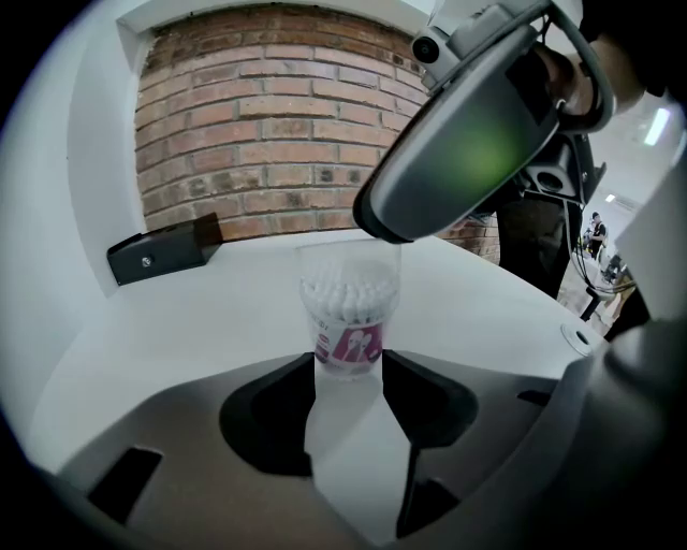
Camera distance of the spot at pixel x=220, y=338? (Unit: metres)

roughly 0.124 m

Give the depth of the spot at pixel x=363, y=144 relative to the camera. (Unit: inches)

roughly 14.4 in

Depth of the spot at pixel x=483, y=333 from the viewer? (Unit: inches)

roughly 5.3 in

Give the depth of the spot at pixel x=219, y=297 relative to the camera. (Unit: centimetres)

roughly 17.7 cm

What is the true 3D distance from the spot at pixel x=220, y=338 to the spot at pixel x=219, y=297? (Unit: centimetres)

roughly 7.6 cm

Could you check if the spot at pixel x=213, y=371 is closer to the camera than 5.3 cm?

nope

